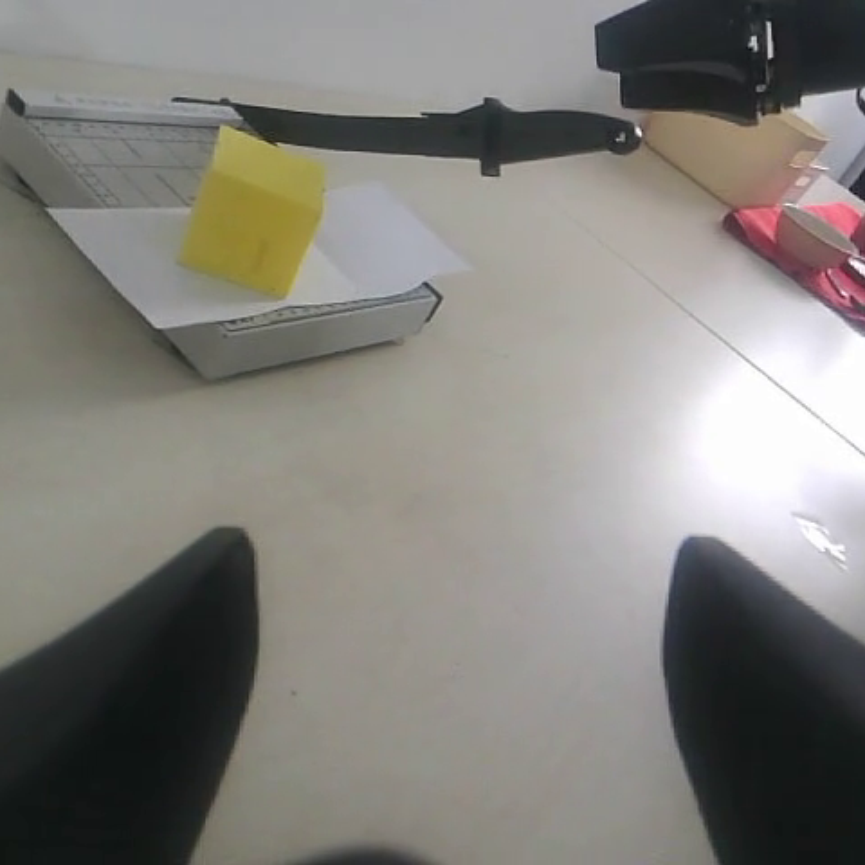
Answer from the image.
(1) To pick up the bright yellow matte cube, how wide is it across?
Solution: roughly 61mm
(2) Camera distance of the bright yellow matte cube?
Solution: roughly 455mm
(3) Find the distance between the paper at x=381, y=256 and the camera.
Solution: roughly 572mm
